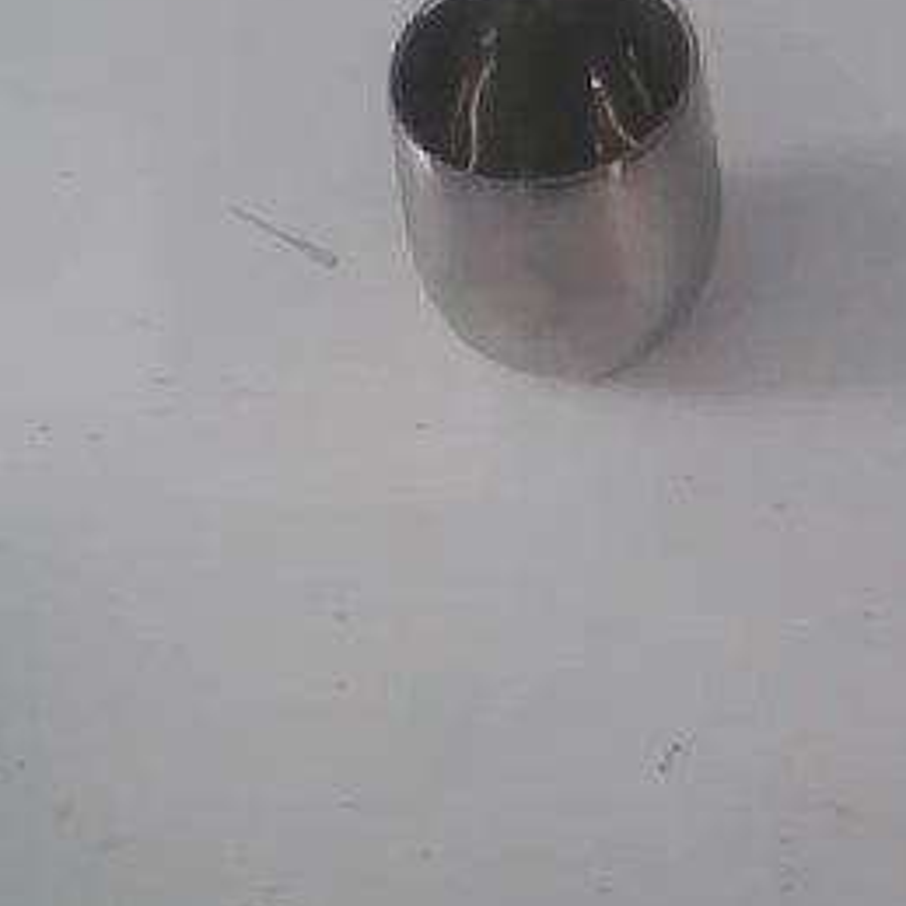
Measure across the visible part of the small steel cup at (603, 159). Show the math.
True size ≈ 7.0 cm
Opposite edges: (404, 189), (716, 143)
Apparent size = √((716 − 404)² + (189 − 143)²) = 315 px
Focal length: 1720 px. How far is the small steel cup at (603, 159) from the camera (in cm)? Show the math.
Depth = focal length × true size ÷ apparent size = 1720 × 7.0 ÷ 315 = 38.2 cm
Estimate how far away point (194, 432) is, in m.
0.438
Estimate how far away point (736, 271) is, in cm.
43.8
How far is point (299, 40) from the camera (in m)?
0.497
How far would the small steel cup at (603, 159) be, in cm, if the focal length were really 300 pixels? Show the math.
Depth = focal length × true size ÷ apparent size = 300 × 7.0 ÷ 315 = 6.7 cm
